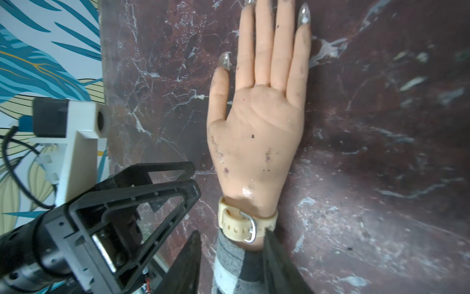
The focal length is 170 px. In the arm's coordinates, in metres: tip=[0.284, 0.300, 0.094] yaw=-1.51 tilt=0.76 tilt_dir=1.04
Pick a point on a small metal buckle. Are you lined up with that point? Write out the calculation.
Small metal buckle: pixel (252, 231)
Going straight down, the gripper lands at: (270, 208)
Offset right in the picture ~ -0.008 m
Offset up in the picture ~ -0.014 m
Picture right, in the arm's axes = (cos(yaw), sin(yaw)) = (cos(-1.51), sin(-1.51)) = (0.061, -0.998)
Picture up, in the arm's axes = (-sin(yaw), cos(yaw)) = (0.998, 0.061)
Move = offset right * picture right + offset up * picture up = -0.008 * (0.061, -0.998) + (-0.014) * (0.998, 0.061) = (-0.014, 0.007) m
New position = tip + move = (0.284, 0.300) + (-0.014, 0.007) = (0.270, 0.307) m
Length of the move = sqrt((-0.014)**2 + 0.007**2) = 0.016 m
Lined up (within 0.02 m)? 0.016 < 0.02, so yes
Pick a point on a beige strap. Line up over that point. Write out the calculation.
Beige strap: pixel (235, 225)
Going straight down, the gripper lands at: (270, 208)
Offset right in the picture ~ -0.018 m
Offset up in the picture ~ -0.010 m
Picture right, in the arm's axes = (cos(yaw), sin(yaw)) = (cos(-1.51), sin(-1.51)) = (0.061, -0.998)
Picture up, in the arm's axes = (-sin(yaw), cos(yaw)) = (0.998, 0.061)
Move = offset right * picture right + offset up * picture up = -0.018 * (0.061, -0.998) + (-0.010) * (0.998, 0.061) = (-0.011, 0.017) m
New position = tip + move = (0.284, 0.300) + (-0.011, 0.017) = (0.273, 0.317) m
Length of the move = sqrt((-0.011)**2 + 0.017**2) = 0.02025 m
Lined up before the move (within 0.02 m)? 0.02025 >= 0.02, so no
